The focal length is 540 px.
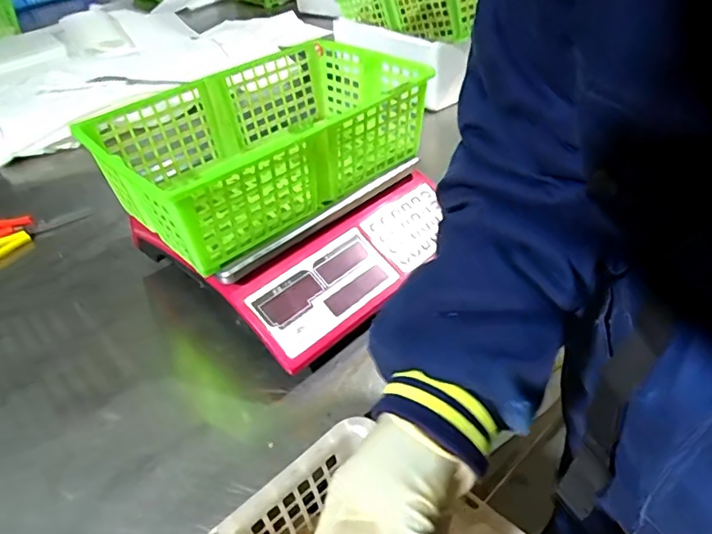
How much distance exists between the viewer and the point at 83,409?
527 millimetres

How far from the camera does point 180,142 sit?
24.95 inches

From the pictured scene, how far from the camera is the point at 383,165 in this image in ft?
2.04

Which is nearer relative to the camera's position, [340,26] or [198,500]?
[198,500]

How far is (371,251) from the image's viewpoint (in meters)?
0.60

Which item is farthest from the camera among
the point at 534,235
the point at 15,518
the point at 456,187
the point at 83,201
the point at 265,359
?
the point at 83,201

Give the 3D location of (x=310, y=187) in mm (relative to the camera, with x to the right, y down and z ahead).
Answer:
(-47, -83, 559)

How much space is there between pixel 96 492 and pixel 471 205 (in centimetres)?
39.5

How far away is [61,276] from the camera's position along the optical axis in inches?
27.06

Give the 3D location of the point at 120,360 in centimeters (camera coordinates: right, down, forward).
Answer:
(-25.2, 10.0, 57.6)

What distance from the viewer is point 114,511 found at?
452 millimetres

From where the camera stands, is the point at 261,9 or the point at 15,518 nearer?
the point at 15,518

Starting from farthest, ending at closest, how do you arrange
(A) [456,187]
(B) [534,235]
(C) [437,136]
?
(C) [437,136]
(A) [456,187]
(B) [534,235]

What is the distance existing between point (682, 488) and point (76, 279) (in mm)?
667

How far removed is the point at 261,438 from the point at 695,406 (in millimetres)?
352

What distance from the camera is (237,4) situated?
4.770 ft

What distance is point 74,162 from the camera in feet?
3.13

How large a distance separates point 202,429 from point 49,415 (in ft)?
0.50

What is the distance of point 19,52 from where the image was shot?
1194 mm

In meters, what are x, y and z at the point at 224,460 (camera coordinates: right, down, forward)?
(-0.119, 0.175, 0.488)

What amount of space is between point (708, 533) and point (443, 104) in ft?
2.58

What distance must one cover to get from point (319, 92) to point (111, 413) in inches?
18.67

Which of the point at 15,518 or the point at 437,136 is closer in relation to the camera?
the point at 15,518
